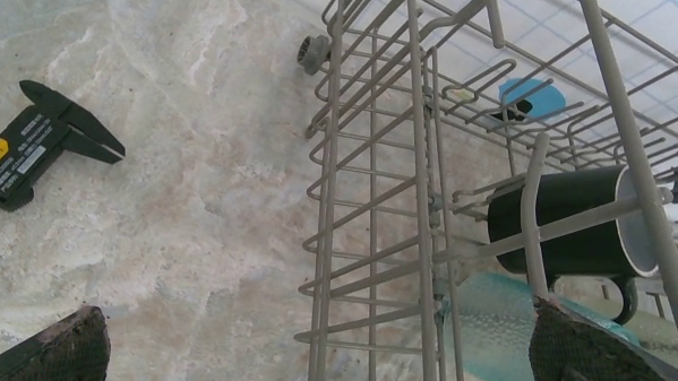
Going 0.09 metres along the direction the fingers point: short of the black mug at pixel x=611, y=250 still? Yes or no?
yes
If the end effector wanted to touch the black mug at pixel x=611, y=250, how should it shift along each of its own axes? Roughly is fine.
19 centimetres right, 10 centimetres down, 16 centimetres forward
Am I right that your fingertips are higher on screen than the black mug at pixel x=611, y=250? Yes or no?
no
